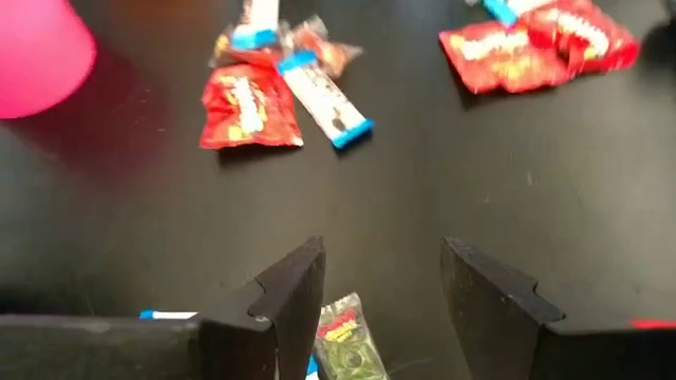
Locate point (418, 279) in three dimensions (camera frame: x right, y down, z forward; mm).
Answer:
(50, 55, 218)

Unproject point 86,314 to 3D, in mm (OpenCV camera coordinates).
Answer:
(-163, 77, 216)

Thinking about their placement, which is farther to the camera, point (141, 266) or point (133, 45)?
point (133, 45)

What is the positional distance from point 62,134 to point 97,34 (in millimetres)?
106

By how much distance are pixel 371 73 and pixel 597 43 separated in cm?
17.6

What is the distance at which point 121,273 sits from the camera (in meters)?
0.225

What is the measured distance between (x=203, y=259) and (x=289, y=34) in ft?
0.643

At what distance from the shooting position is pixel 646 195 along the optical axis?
0.770 ft

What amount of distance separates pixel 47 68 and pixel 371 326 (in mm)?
303

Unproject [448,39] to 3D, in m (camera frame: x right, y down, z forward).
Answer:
(0.090, -0.129, 0.286)

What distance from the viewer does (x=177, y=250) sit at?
9.05 inches

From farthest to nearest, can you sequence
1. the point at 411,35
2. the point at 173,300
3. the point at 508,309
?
the point at 411,35 → the point at 173,300 → the point at 508,309

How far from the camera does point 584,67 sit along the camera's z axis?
268 mm

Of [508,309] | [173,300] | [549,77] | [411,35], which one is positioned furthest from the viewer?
[411,35]

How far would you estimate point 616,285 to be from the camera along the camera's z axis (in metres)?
0.214

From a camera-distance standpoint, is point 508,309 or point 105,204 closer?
point 508,309

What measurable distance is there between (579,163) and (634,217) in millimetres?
49

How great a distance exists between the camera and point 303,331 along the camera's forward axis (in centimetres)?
7.8

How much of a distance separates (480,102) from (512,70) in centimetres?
3.8

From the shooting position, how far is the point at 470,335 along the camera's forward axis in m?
0.084

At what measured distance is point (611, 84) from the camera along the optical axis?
269 mm

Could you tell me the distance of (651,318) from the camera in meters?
0.207

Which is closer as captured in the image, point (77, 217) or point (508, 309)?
point (508, 309)
